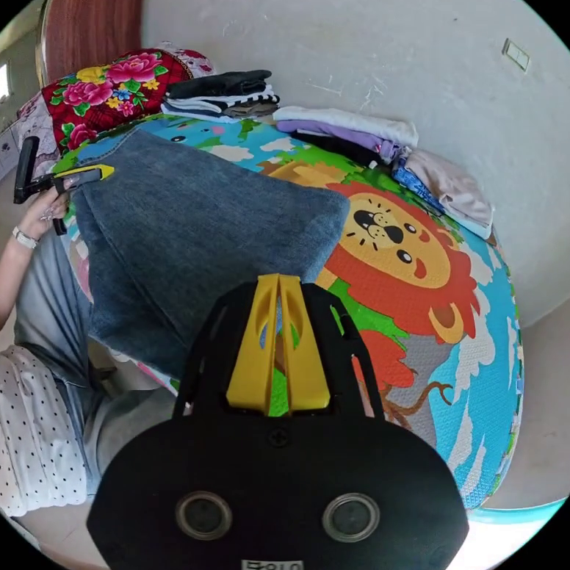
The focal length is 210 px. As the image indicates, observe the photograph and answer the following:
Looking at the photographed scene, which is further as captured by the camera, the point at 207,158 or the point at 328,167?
the point at 328,167

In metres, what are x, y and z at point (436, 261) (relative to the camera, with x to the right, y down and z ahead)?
(0.312, -0.045, 0.355)

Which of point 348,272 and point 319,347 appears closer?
point 319,347

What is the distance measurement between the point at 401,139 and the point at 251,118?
22.18 inches

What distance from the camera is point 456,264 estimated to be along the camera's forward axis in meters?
0.367

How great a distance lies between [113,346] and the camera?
173 mm

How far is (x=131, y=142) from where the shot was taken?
0.359 m

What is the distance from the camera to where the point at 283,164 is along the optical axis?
464mm

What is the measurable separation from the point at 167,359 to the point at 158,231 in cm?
18.1

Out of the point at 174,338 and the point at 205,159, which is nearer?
the point at 174,338

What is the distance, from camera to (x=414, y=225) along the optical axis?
41.3 centimetres

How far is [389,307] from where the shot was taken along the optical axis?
0.913ft

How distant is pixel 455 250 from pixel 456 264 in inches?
2.25

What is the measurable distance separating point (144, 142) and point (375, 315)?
62.4 cm

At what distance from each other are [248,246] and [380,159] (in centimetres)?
54.5

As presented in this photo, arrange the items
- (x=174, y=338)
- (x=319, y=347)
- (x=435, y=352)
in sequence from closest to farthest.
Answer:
1. (x=319, y=347)
2. (x=174, y=338)
3. (x=435, y=352)

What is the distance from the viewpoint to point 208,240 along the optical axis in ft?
0.885

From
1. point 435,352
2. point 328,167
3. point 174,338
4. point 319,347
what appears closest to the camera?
point 319,347

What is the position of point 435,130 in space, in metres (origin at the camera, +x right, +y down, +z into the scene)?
(0.631, -0.629, 0.566)

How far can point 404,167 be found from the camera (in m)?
0.486

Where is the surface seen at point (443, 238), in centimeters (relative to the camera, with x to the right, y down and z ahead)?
(39.3, -11.2, 41.5)

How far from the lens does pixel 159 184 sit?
1.007 feet

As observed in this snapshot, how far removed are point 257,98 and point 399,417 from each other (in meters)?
1.031
